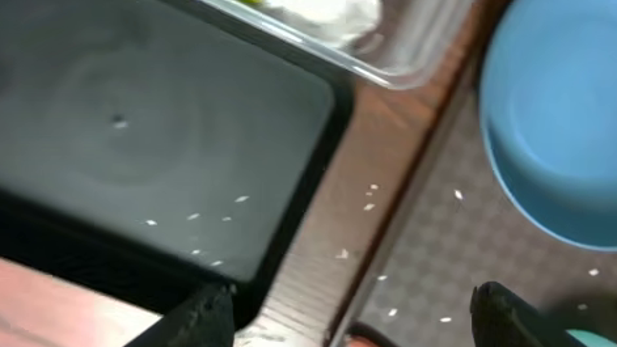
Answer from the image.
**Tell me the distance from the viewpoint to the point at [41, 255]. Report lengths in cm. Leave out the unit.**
28

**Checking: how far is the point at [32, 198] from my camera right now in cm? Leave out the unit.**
30

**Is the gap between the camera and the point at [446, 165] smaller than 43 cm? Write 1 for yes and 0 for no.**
1

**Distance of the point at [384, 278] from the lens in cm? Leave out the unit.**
32

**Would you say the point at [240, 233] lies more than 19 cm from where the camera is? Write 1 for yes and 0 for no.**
1

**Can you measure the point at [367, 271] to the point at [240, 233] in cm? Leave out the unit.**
10

